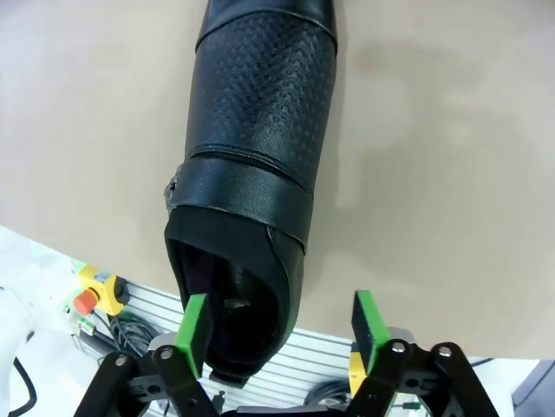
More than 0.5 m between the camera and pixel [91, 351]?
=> Yes.
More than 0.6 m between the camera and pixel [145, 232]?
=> No.
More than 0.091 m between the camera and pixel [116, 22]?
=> Yes.
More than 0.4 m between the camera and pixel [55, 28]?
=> No.
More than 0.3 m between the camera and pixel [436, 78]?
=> No.
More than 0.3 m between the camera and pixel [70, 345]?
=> Yes.
